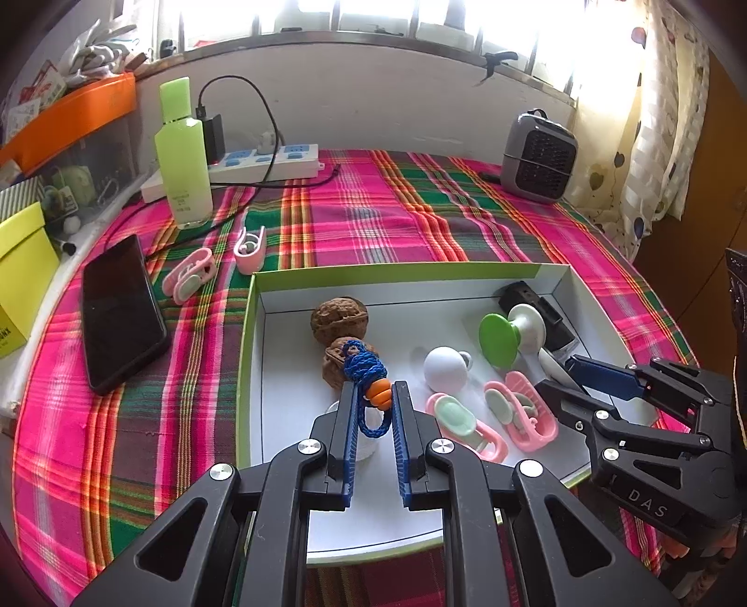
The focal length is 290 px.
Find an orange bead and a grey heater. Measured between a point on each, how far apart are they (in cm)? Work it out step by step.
Orange bead: at (379, 392), depth ≈ 11.5 cm
Grey heater: at (540, 148), depth ≈ 30.6 cm
Offset across the image ≈ 35.8 cm
Depth offset = 30.6 - 11.5 = 19.1 cm
Total distance = √(offset across the image² + depth offset²) = √(35.8² + 19.1²) = 40.6 cm
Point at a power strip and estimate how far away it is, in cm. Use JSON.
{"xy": [297, 161], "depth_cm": 30.6}
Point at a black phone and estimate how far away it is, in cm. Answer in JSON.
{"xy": [125, 334], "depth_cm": 14.5}
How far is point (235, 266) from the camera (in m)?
0.207
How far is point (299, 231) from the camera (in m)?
0.243
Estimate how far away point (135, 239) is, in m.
0.200
